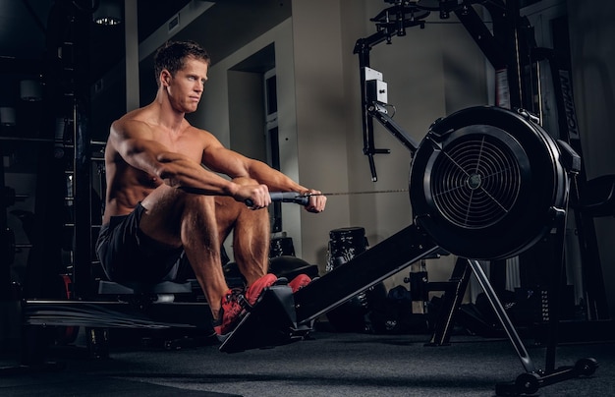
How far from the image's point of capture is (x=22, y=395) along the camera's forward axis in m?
2.54

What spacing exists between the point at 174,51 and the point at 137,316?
0.97 metres

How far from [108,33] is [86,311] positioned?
542cm

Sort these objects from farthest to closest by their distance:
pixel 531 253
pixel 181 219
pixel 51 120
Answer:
pixel 531 253 → pixel 51 120 → pixel 181 219

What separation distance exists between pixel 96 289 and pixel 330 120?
3.38 metres

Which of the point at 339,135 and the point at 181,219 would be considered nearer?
the point at 181,219

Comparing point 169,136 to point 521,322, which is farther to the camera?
point 521,322

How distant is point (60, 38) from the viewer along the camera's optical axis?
375 centimetres

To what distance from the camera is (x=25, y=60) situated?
12.4ft

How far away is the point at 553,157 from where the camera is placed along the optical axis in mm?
2078

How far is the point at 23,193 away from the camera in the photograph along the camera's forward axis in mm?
6582

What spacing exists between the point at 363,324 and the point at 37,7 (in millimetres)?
4251

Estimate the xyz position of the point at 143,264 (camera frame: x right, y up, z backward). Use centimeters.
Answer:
(-57, -23, -264)

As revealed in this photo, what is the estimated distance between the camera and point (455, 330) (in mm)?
4516

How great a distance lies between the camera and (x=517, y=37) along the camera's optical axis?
3.64 metres

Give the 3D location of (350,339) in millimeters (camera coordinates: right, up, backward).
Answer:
(263, -868, -4648)

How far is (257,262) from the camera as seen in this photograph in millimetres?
2646

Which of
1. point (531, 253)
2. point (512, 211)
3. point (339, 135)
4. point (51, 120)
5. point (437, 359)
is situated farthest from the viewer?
point (339, 135)

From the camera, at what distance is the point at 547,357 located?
7.54ft

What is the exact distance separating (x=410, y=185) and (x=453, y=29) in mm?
3765

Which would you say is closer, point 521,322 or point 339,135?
point 521,322

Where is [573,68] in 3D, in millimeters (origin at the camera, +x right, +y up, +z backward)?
(1710, 837, -4855)

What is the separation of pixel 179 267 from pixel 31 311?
0.75 metres
